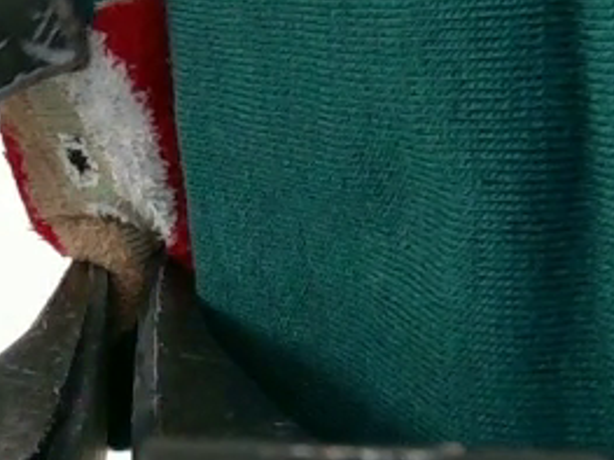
Prompt: Work out how far the surface at x=187, y=59 is from the camera's viewpoint.
Response: About 114mm from the camera.

Prompt: the depth at the surface at x=505, y=185?
Response: Its depth is about 80mm.

Prompt: Work out which of the surface at x=3, y=307 and the surface at x=381, y=407 is closer to the camera.
Response: Looks like the surface at x=381, y=407.

Prompt: The surface at x=108, y=215 is how far from the camera?
Response: The depth is 132mm.

